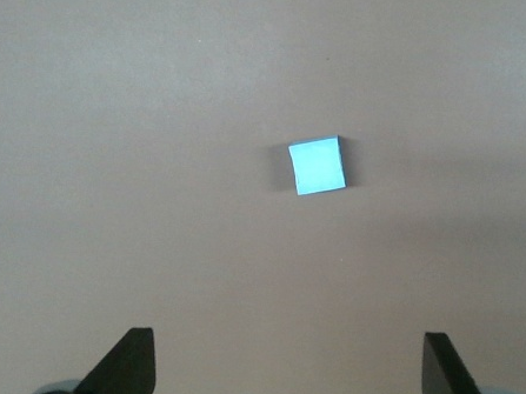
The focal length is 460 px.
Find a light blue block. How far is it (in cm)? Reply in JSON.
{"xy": [318, 164], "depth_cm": 56.5}
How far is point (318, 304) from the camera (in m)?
0.645
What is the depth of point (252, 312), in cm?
64.9
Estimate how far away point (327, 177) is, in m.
0.567
